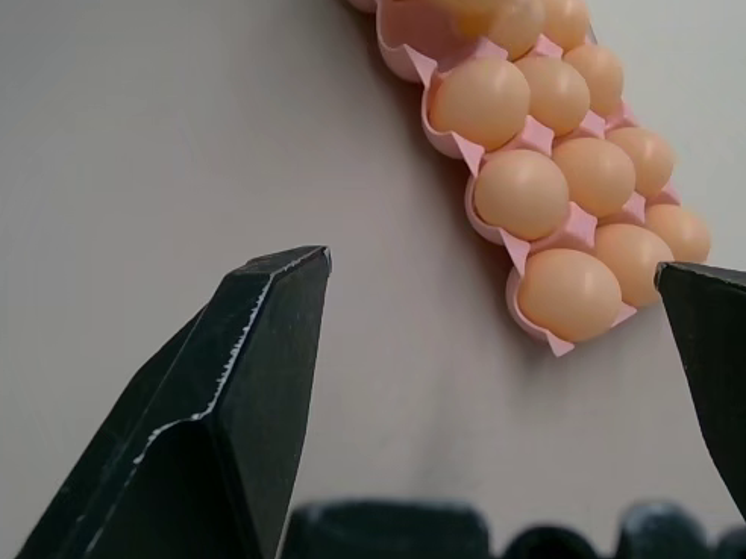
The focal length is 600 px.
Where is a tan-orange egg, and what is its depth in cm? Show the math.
Pixel: (482, 100)
Edge pixels: (442, 84), (525, 116)
Apparent size = sqrt((525 - 442)^2 + (116 - 84)^2) = 89 px
Real size ≈ 4.0 cm
Distance from the camera = focal length * real size / apparent size = 600 * 4.0 / 89 = 27.0 cm
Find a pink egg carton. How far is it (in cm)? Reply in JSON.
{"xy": [422, 46], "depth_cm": 29.0}
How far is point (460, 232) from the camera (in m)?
0.275
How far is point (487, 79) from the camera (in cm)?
26.3
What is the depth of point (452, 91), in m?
0.264
